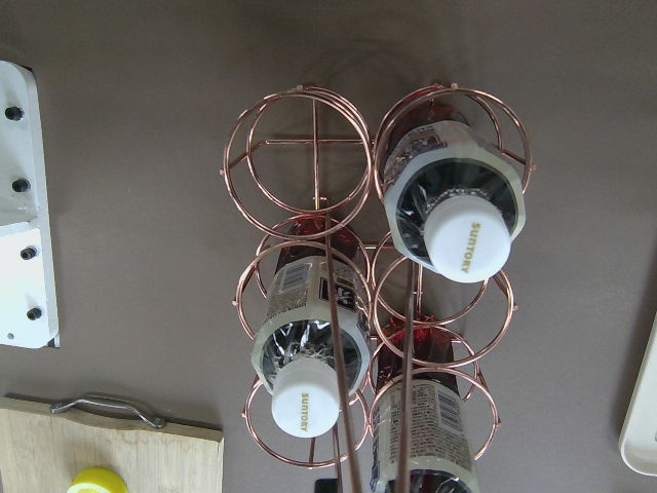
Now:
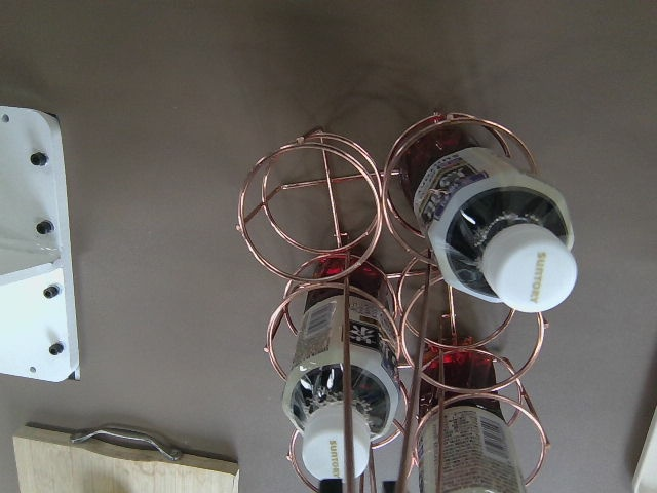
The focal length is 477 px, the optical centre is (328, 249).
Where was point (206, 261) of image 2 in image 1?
[188, 221]
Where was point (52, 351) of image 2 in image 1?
[30, 316]
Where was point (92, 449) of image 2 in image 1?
[73, 418]
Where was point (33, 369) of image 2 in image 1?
[11, 335]
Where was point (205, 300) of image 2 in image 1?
[188, 262]
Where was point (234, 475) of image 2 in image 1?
[218, 442]
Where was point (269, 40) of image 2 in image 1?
out of view
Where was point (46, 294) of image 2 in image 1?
[23, 255]
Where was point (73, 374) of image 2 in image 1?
[52, 341]
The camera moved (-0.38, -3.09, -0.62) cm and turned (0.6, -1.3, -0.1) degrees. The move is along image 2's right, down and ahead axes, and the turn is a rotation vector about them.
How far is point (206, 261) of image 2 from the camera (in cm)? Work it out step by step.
Match in image 1: (188, 221)
Lens distortion: small
With the camera's turn undone = (188, 221) rotated by (-0.6, 1.3, 0.1) degrees = (200, 226)
Shift in y = 226 - 261 = -35 px
Pixels from centre = 226 - 249 = -23 px
Depth = (focal length * move down - pixels from centre * move ahead) / shift = (477 * (-3.09) - (-23) * (-0.62)) / (-35) = (-1473.93 - 14.26) / (-35) = -1488.19 / (-35) = 42.5 cm
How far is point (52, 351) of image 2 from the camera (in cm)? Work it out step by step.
Match in image 1: (30, 316)
Lens distortion: small
With the camera's turn undone = (30, 316) rotated by (-0.6, 1.3, 0.1) degrees = (44, 320)
Shift in y = 320 - 351 = -31 px
Pixels from centre = 320 - 249 = 71 px
Depth = (focal length * move down - pixels from centre * move ahead) / shift = (477 * (-3.09) - 71 * (-0.62)) / (-31) = (-1473.93 - (-44.02)) / (-31) = -1429.91 / (-31) = 46.1 cm
